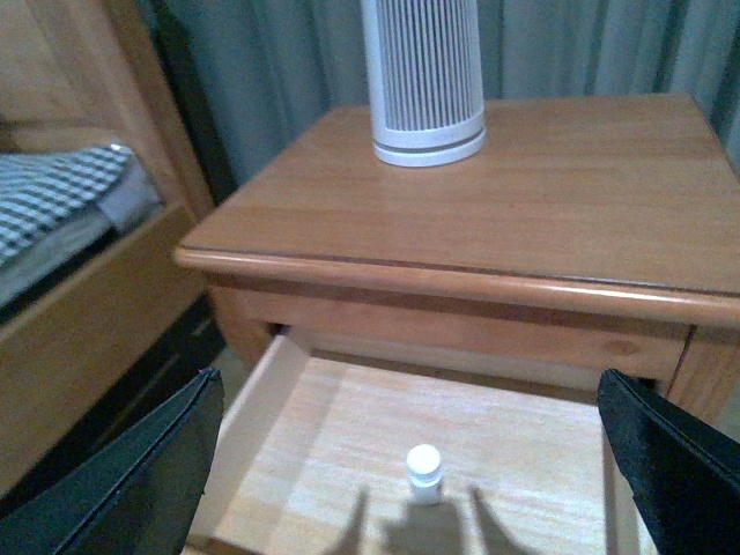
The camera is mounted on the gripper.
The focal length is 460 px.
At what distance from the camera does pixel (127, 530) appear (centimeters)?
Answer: 6.8
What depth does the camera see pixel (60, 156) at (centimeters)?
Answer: 72.8
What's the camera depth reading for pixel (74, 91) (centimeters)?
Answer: 69.2
